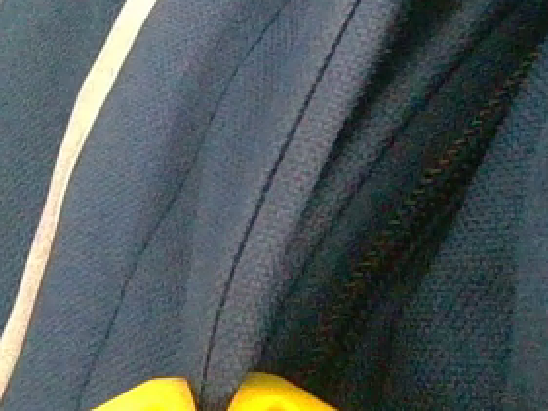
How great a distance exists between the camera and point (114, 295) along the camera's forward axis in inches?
4.76

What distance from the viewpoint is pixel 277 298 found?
9.2 cm

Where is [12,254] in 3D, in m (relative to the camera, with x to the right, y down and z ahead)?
(-0.055, 0.010, 0.159)

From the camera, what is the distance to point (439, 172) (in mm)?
103

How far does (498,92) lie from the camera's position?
10.2 centimetres

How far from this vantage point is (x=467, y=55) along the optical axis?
0.330ft

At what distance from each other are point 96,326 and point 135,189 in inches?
0.91

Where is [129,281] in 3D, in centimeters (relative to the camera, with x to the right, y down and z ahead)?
(-2.3, 1.2, 12.0)

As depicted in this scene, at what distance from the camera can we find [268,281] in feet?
0.287

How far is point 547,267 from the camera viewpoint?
86 mm

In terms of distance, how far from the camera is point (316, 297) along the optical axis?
10.0cm

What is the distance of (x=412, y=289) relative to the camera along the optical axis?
0.342 ft

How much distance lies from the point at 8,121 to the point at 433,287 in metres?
0.112

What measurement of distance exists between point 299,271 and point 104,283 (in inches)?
1.59

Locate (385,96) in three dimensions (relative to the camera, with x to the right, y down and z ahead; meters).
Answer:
(0.014, -0.014, 0.098)

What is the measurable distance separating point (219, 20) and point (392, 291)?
0.155 feet
